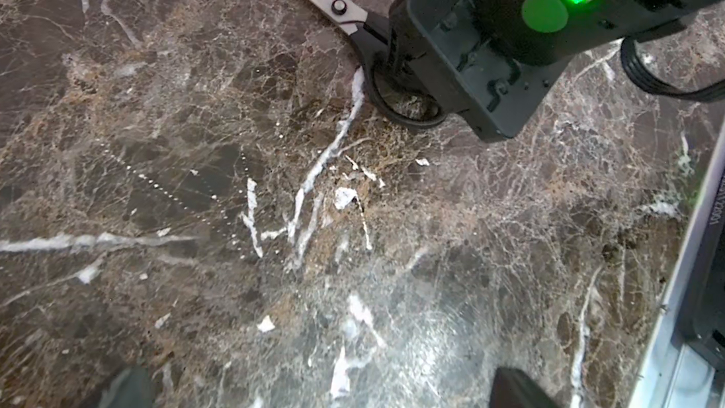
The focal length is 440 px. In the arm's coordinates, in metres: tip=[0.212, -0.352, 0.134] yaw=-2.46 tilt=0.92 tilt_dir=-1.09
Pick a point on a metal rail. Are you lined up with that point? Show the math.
Metal rail: pixel (694, 363)
Spot straight below the gripper: (252, 371)
Error right in the picture ≈ 0.251 m
Error up in the picture ≈ 0.001 m
Picture right, in the arm's axes = (cos(yaw), sin(yaw)) = (cos(-2.46), sin(-2.46)) = (-0.777, -0.630)
Picture up, in the arm's axes = (-sin(yaw), cos(yaw)) = (0.630, -0.777)
Move = error right · picture right + error up · picture up = 0.251 · (-0.777, -0.630) + 0.001 · (0.630, -0.777) = (-0.194, -0.159) m
Target = tip + move = (0.212, -0.352) + (-0.194, -0.159) = (0.018, -0.511) m
Distance to move = √((-0.194)² + (-0.159)²) = 0.251 m
Lined up (within 0.02 m)? 0.251 ≥ 0.02, so no
